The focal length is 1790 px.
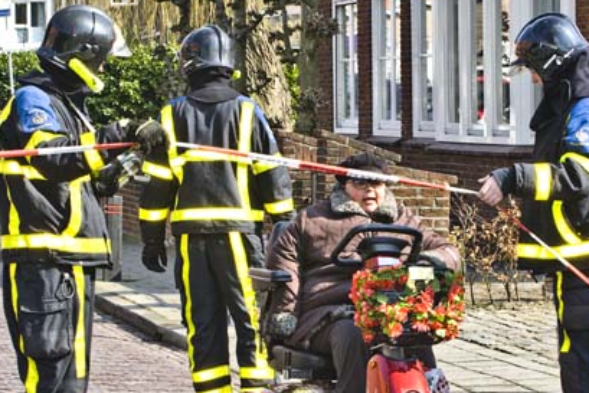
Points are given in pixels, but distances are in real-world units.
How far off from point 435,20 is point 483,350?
9581 millimetres

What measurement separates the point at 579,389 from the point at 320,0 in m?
18.2

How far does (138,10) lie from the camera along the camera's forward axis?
2373cm

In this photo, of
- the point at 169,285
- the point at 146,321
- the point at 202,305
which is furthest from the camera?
the point at 169,285

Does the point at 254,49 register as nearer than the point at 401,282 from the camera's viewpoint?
No

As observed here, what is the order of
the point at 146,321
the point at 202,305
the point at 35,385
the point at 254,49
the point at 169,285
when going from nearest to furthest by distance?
1. the point at 35,385
2. the point at 202,305
3. the point at 146,321
4. the point at 169,285
5. the point at 254,49

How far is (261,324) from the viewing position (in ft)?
29.0

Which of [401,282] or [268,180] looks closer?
[401,282]

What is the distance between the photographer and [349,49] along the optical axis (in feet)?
82.1

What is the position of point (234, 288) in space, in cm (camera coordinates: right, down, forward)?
(-31, 48, 925)

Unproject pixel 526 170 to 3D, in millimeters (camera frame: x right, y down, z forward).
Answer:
(976, -109, 7530)

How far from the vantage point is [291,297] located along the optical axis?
8531mm

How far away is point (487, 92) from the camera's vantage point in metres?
19.6

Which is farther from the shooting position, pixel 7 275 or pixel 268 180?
pixel 268 180

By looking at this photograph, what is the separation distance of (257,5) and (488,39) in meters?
3.80

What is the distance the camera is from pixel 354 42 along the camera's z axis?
80.9 feet

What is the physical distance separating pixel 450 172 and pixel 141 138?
13.6 meters

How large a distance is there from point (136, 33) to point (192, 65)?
49.0 feet

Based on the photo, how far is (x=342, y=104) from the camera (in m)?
25.5

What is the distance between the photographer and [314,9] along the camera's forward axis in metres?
18.1

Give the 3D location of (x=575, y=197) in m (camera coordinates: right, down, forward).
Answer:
(1.20, 0.01, 7.65)

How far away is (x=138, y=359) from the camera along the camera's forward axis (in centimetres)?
1295

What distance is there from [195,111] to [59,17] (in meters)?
1.98
